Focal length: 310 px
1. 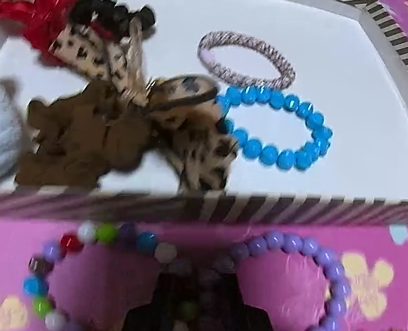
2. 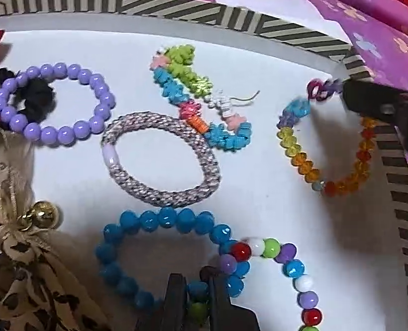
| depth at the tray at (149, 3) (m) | 0.192 |
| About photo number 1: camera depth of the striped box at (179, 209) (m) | 0.118 |
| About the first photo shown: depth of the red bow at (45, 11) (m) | 0.182 |
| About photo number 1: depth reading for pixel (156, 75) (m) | 0.182 |
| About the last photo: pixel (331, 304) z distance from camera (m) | 0.142 |
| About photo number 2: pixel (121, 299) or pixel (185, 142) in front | pixel (121, 299) |
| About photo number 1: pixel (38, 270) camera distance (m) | 0.115 |
